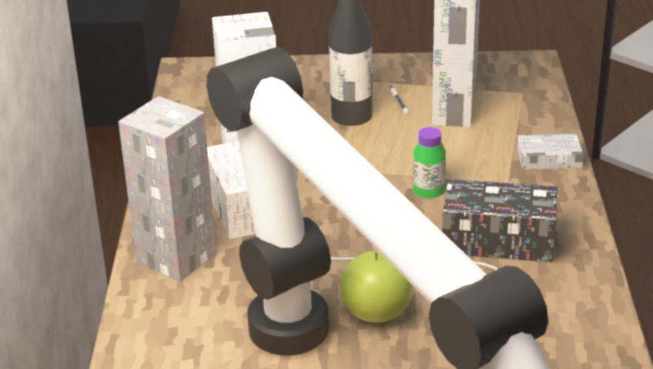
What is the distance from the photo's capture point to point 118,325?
1535 mm

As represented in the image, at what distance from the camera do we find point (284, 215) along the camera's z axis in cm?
141.4

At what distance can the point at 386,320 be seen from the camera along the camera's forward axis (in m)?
1.51

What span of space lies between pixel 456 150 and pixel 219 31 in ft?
1.24

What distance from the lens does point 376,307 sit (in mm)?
1485

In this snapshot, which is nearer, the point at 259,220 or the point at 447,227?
the point at 259,220

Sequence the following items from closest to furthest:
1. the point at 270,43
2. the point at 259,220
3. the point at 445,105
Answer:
the point at 259,220
the point at 270,43
the point at 445,105

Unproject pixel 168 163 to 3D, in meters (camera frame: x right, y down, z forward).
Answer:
(-0.180, -0.024, 1.508)

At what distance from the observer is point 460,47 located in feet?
5.97

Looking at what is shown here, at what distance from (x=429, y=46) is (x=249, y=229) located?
2039 mm

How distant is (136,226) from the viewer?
1.60m

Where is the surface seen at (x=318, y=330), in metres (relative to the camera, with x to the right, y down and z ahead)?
(-0.009, 0.162, 1.478)

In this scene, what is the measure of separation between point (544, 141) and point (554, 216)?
9.63 inches

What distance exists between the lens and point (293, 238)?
4.681 feet

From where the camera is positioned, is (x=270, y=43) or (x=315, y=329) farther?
(x=270, y=43)

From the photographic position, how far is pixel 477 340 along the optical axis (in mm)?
1101

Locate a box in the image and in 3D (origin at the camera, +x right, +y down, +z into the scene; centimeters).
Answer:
(550, 151), at (30.0, -4.4, 178.5)

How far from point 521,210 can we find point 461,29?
0.32 metres
